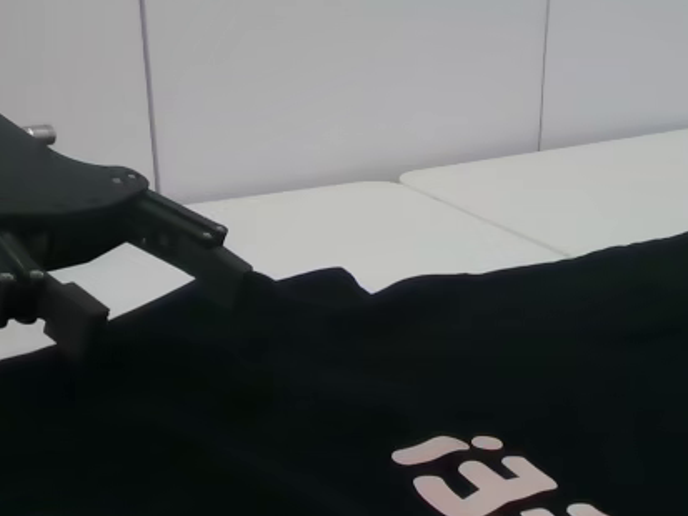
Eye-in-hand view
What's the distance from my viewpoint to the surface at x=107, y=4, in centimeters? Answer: 78.2 centimeters
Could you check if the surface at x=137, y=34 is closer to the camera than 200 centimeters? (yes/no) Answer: yes
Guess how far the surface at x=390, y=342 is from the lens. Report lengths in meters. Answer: 0.556 meters
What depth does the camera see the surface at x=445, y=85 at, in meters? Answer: 0.940 meters
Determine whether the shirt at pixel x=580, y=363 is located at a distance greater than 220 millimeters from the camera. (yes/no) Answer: yes
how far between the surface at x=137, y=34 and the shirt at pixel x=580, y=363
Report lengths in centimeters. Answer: 45.6 centimeters
